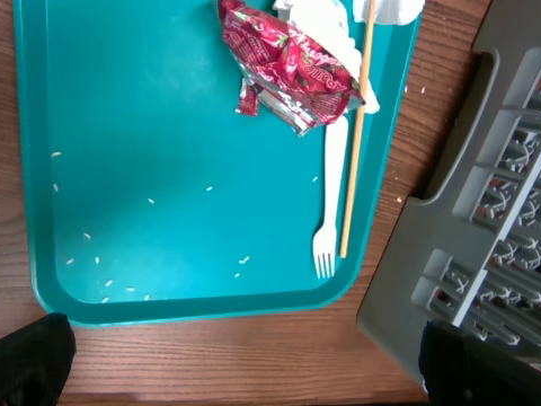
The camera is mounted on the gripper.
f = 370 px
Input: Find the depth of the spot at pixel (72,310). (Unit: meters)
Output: Approximately 0.292 m.
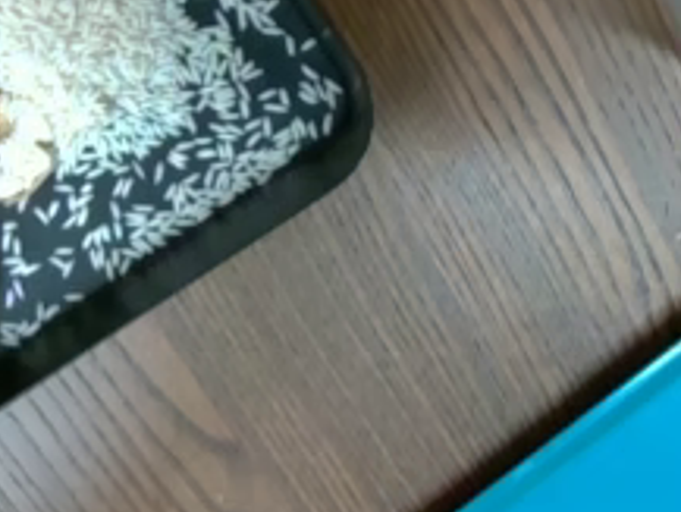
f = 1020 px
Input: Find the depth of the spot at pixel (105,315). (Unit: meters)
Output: Approximately 0.341 m.
